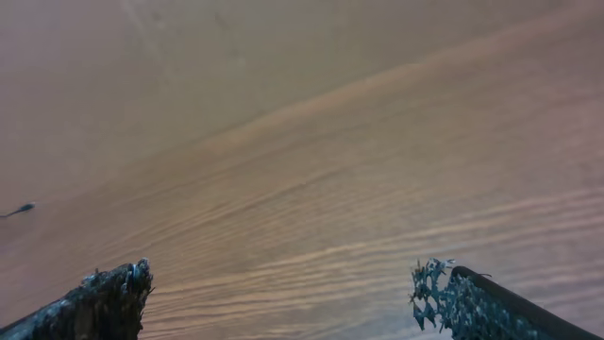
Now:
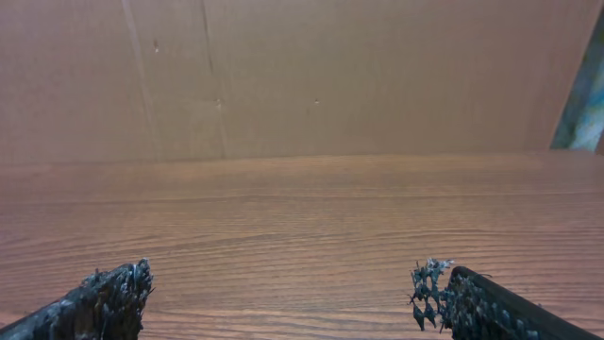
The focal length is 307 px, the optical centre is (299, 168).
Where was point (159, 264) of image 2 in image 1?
[234, 229]
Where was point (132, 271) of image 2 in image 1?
on the gripper
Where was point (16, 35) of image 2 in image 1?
[42, 60]
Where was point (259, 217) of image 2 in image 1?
[315, 159]
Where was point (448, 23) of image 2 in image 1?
out of view
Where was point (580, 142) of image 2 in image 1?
out of view
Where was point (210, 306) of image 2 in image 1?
[292, 254]
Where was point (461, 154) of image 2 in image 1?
[529, 20]
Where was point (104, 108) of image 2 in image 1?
[139, 102]
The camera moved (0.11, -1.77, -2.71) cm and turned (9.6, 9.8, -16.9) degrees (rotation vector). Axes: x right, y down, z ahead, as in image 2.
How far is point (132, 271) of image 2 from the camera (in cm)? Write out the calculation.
In image 1: it moves with the camera, so can't triangulate
Depth by eye ≈ 8.6 cm
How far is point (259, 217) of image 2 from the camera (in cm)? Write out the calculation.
In image 1: (315, 159)
Lens distortion: small
Without the rotation = (315, 159) rotated by (-9.6, -9.8, 16.9) degrees = (257, 208)
Disparity in y = 208 − 217 = -9 px, too small to triangulate
Depth by eye ≈ 44.1 cm
